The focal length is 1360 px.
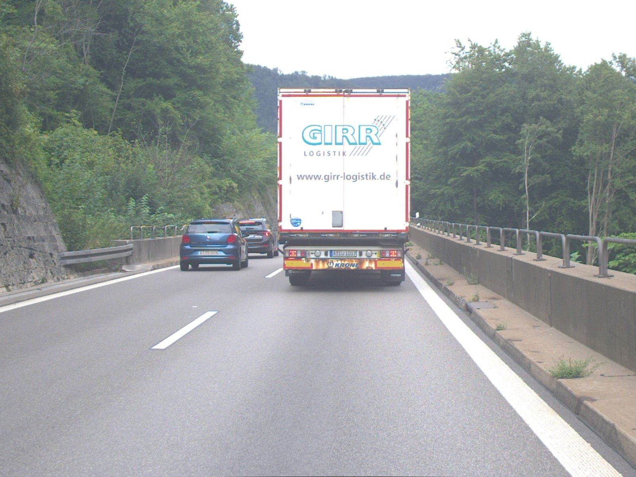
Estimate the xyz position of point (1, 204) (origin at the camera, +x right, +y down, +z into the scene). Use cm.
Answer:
(-648, -68, 2799)

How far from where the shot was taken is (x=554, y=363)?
42.3 feet

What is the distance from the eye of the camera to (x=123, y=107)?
3141 inches

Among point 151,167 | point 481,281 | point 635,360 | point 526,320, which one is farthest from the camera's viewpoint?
point 151,167

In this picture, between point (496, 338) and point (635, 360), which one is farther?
point (496, 338)

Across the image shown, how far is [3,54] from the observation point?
95.9 feet

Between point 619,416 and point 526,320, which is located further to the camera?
point 526,320

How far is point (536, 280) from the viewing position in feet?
62.8

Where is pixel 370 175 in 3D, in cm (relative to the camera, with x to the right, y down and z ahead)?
(98, -116, 2543)

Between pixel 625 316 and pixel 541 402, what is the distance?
5.66ft

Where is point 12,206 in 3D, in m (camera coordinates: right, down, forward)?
(-6.43, -0.68, 28.70)

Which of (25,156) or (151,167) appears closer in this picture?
(25,156)

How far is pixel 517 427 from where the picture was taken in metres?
9.93

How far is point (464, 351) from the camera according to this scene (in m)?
15.3

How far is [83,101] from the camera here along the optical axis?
7353cm

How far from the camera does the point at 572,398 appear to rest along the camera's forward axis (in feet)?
36.2

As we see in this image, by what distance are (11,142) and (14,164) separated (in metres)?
0.49

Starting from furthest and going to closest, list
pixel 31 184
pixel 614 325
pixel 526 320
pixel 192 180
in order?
pixel 192 180, pixel 31 184, pixel 526 320, pixel 614 325

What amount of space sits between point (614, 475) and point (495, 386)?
13.7 feet

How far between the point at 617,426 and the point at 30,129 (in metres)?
24.5

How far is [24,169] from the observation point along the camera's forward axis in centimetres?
3095

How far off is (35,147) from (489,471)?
83.0 feet

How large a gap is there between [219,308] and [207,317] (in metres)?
1.86
